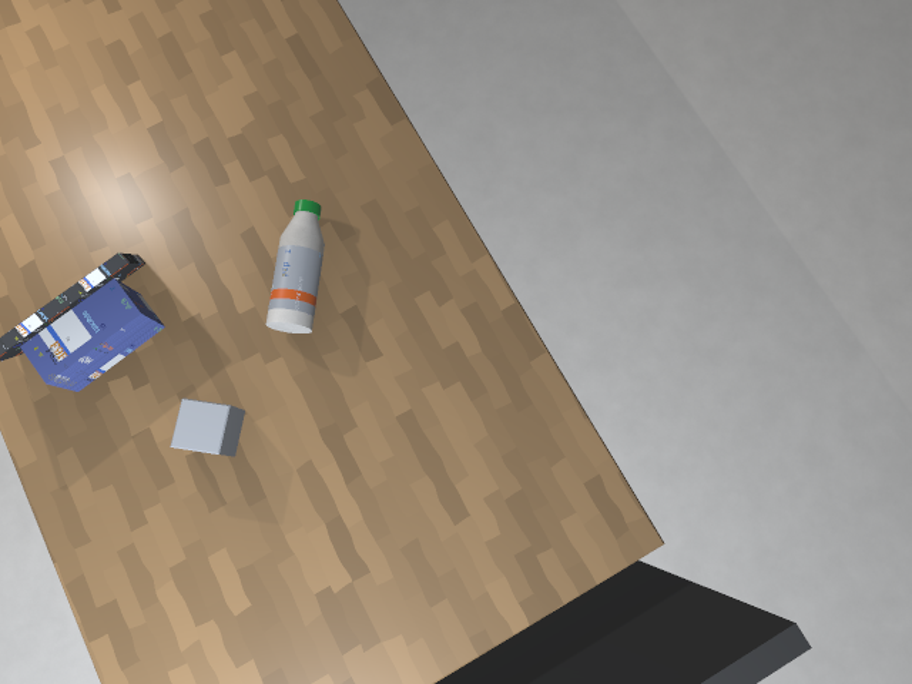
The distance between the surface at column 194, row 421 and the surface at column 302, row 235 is 22.6 cm.
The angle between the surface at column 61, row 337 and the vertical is 90°.
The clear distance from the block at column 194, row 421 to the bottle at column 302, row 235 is 9.4 cm.
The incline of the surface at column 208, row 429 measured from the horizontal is 0°.
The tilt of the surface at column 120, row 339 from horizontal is 89°.
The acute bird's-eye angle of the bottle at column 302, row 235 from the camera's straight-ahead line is 6°.
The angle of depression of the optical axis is 77°.
